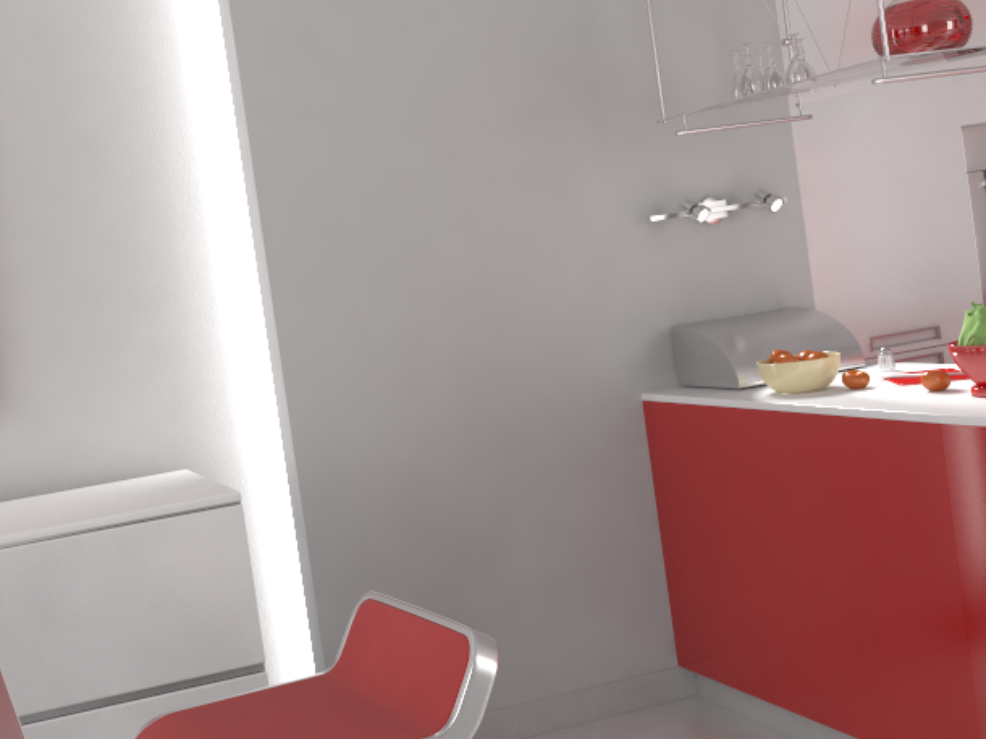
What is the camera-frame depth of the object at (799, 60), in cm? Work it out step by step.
Edges: (792, 33), (791, 85)
Real size parallel to the image plane: about 12.9 cm
Size in the image = sqrt((792 - 791)^2 + (85 - 33)^2) = 52 px
Focal length: about 1430 px
Distance = focal length * real size / size in the image = 1430 * 12.9 / 52 = 354.8 cm
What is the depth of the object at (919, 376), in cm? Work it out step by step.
Edges: (886, 380), (964, 373)
Real size parallel to the image plane: about 19.5 cm
Size in the image = sqrt((964 - 886)^2 + (380 - 373)^2) = 78 px
Distance = focal length * real size / size in the image = 1430 * 19.5 / 78 = 357.5 cm
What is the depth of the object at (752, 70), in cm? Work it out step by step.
Edges: (749, 44), (747, 96)
Real size parallel to the image plane: about 13.3 cm
Size in the image = sqrt((749 - 747)^2 + (96 - 44)^2) = 52 px
Distance = focal length * real size / size in the image = 1430 * 13.3 / 52 = 365.8 cm
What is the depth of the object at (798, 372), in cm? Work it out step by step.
Edges: (758, 372), (840, 361)
Real size parallel to the image plane: about 20.9 cm
Size in the image = sqrt((840 - 758)^2 + (372 - 361)^2) = 83 px
Distance = focal length * real size / size in the image = 1430 * 20.9 / 83 = 360.1 cm
